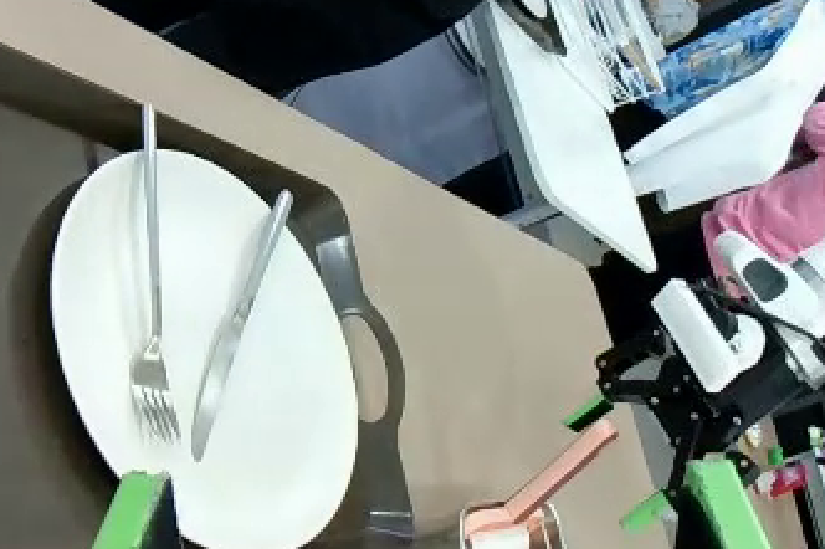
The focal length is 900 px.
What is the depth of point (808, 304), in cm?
57.4
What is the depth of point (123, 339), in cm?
47.4
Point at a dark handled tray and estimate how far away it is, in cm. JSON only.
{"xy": [3, 485], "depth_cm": 38.3}
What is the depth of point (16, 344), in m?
0.421
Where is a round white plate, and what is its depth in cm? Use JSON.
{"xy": [267, 485], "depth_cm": 52.4}
